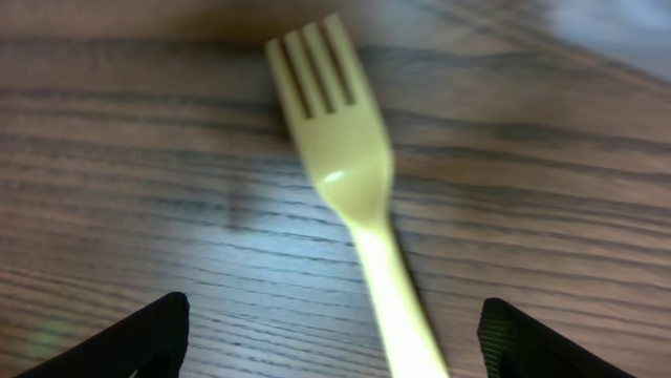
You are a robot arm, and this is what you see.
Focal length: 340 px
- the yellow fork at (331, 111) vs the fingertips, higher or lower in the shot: higher
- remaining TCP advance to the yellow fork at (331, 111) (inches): 1.2
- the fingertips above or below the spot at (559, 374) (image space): above
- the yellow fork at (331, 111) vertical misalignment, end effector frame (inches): 1.9 up
